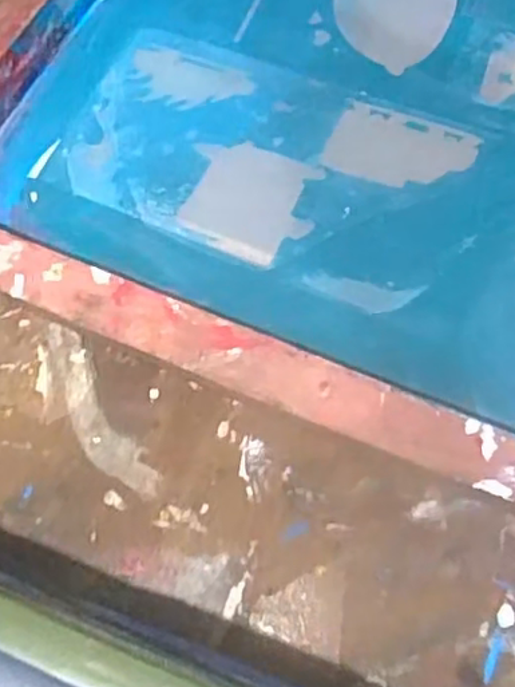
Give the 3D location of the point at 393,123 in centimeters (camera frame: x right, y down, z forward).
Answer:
(8.8, -14.2, 47.3)

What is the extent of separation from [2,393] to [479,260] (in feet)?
0.910

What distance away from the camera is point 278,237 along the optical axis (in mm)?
456

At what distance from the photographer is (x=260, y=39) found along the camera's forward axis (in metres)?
0.516

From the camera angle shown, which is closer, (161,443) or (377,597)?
(377,597)

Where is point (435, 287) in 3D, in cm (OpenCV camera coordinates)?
(10.3, -3.3, 43.2)

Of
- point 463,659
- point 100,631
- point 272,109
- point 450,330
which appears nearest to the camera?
point 100,631

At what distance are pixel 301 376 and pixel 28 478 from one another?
6.05 inches

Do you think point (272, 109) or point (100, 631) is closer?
point (100, 631)

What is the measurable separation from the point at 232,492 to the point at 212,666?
9.8 centimetres

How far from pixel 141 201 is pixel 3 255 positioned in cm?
8.7

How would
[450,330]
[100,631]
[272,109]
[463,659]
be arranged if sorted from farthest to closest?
[272,109]
[450,330]
[463,659]
[100,631]

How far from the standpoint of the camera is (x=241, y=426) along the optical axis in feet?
1.392

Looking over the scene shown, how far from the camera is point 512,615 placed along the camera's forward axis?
0.376m

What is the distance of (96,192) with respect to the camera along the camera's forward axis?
48.7 cm

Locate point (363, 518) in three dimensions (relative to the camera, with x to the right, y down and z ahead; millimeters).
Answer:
(55, 86, 401)

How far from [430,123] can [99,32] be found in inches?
9.63

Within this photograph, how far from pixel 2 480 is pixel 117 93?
25.0 cm

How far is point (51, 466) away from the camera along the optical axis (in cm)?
43.3

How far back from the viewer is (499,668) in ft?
1.210

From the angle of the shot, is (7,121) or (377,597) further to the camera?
(7,121)

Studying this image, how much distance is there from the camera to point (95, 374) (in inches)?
17.59

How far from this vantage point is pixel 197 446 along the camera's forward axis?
0.425 meters
